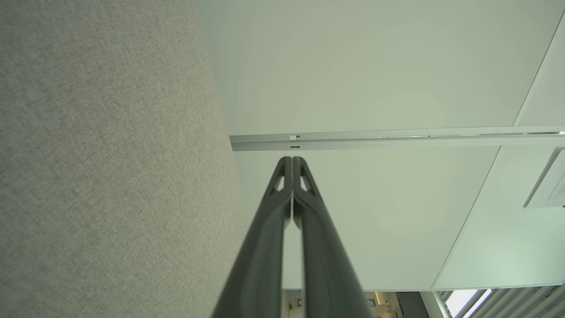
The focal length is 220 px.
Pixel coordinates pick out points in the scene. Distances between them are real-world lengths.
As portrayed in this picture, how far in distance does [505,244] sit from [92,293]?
138.4 centimetres

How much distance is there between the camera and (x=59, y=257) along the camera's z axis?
12.3 cm

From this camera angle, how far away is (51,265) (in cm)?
11.8

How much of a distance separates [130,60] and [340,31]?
1.790 ft

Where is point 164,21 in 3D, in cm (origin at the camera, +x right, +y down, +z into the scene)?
(-12.7, -13.9, 22.2)

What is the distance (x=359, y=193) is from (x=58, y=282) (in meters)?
0.85

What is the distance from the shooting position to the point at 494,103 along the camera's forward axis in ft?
1.98

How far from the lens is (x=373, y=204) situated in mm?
861

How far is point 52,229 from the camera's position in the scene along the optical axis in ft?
0.39

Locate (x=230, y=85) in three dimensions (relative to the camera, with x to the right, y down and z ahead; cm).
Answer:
(-16.7, -21.2, 67.4)

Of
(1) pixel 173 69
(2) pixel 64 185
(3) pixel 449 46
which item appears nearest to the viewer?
(2) pixel 64 185

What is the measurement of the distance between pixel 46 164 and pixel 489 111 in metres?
0.91

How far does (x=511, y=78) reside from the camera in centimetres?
58.6

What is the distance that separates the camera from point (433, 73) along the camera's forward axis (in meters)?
0.59

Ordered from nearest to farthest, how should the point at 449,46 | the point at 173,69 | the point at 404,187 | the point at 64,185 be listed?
the point at 64,185, the point at 173,69, the point at 449,46, the point at 404,187

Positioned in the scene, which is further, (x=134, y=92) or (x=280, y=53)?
(x=280, y=53)

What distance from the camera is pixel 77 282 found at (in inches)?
5.19

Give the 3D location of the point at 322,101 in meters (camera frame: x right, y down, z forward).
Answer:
(0.124, -0.160, 0.680)

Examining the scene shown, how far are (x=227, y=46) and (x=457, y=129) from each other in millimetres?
738

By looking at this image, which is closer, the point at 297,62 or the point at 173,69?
the point at 173,69

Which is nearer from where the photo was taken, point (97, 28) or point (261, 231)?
point (261, 231)

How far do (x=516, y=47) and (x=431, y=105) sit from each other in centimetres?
25.7

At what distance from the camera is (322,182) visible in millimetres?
839
